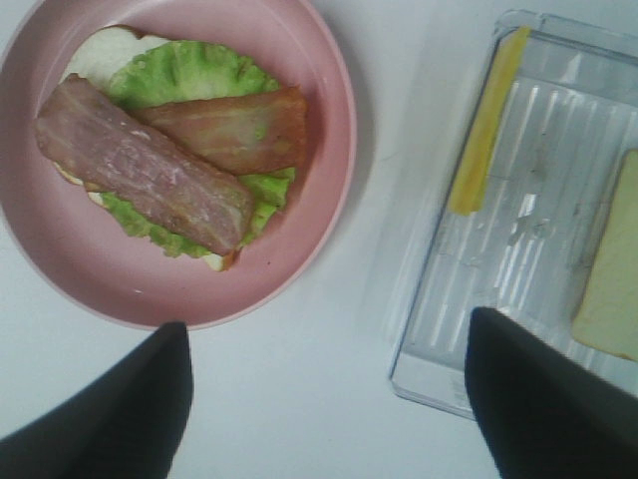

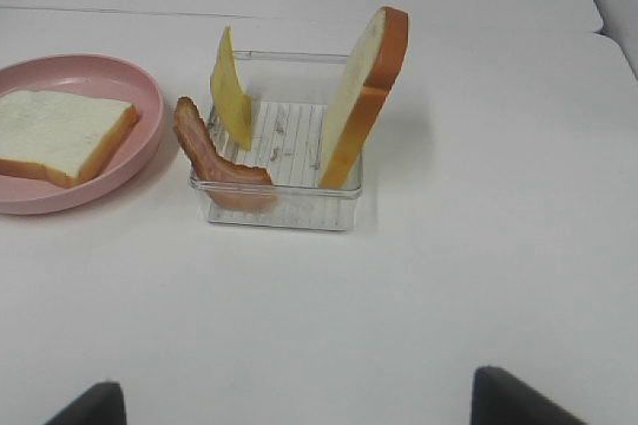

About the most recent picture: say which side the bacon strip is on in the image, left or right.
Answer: Left
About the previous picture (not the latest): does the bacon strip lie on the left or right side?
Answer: Left
